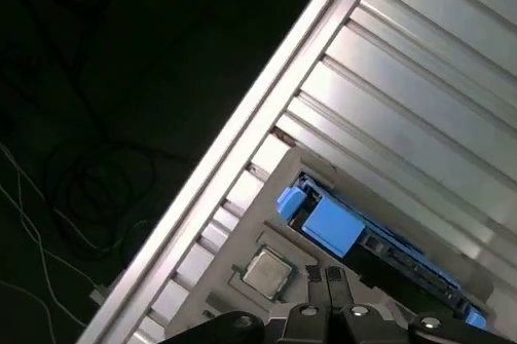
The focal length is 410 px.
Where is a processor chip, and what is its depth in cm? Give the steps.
Pixel: (268, 272)
Opposite edges: (251, 262), (284, 285)
Size in the image = sqrt((284 - 251)^2 + (285 - 262)^2) = 40 px
Actual size ≈ 3.4 cm
Depth = focal length * actual size / size in the image = 410 * 3.4 / 40 = 34.9 cm
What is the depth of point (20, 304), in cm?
120.9
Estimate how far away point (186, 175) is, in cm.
119.5
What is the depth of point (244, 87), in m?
1.198
